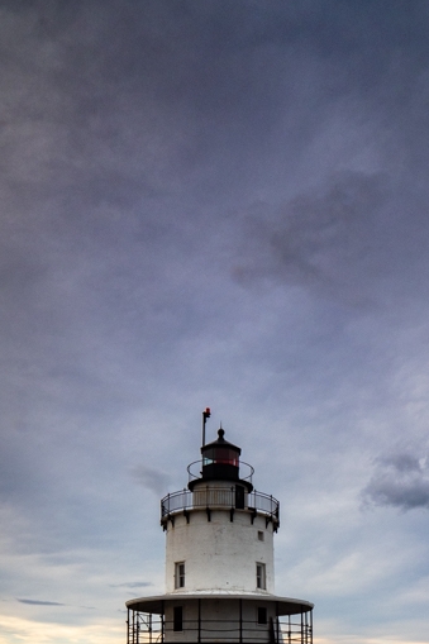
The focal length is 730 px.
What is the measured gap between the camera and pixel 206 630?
1815 cm

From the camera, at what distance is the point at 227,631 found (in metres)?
18.0

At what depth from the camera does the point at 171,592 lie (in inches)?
745

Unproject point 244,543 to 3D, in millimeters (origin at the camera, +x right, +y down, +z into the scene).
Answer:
(828, 6194, 19244)

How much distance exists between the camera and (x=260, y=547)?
64.1 ft

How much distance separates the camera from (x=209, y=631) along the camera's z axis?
1813cm

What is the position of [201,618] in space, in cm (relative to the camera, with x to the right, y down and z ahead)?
(-33, 793, 1829)

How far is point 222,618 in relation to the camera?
18.3 meters

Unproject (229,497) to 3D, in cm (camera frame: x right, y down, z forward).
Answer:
(42, 503, 1971)

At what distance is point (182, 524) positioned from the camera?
19677 millimetres

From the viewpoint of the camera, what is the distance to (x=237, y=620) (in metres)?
18.1

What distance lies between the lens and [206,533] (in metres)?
19.2
